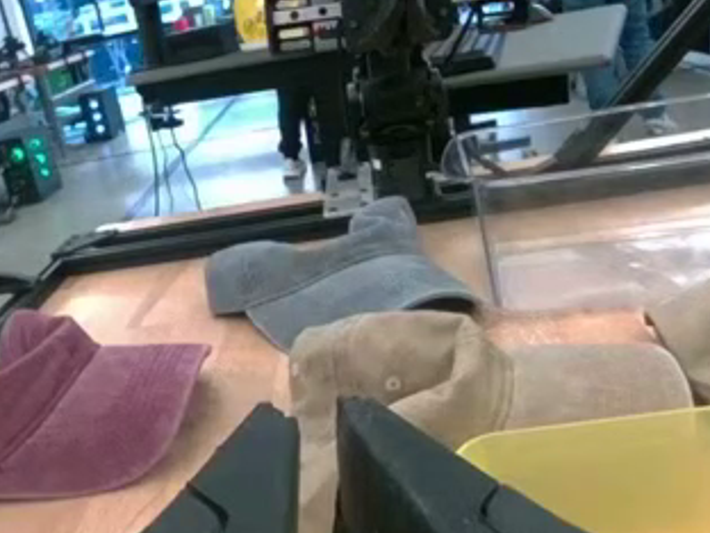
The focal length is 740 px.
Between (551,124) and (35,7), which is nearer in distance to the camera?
(551,124)

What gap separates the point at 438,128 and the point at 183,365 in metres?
0.379

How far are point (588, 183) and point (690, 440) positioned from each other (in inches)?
8.36

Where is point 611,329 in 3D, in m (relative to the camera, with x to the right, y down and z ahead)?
(0.158, 0.040, 0.493)

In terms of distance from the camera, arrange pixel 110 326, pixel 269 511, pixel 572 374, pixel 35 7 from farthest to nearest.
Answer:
1. pixel 35 7
2. pixel 110 326
3. pixel 572 374
4. pixel 269 511

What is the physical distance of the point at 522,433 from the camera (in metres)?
0.287

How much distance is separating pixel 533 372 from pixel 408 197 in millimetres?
377

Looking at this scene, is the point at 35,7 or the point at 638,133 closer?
the point at 638,133

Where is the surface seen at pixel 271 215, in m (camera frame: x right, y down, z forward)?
(-0.092, -0.055, 0.796)

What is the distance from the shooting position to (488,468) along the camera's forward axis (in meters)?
0.290

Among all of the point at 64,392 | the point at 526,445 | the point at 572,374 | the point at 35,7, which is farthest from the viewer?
the point at 35,7

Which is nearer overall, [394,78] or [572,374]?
[572,374]

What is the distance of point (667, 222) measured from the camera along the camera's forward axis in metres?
0.493

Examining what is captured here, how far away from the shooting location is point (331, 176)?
0.883 m

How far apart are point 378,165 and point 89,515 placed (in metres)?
0.455

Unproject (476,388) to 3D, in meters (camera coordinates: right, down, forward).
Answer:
(0.056, 0.058, 0.359)

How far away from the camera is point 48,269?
0.745 meters

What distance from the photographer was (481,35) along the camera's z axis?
1242mm

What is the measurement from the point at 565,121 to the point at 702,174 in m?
0.096

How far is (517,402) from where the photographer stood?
36.8 centimetres

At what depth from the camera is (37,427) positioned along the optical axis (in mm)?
419

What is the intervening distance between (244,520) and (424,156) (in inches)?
26.79

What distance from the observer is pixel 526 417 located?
363mm
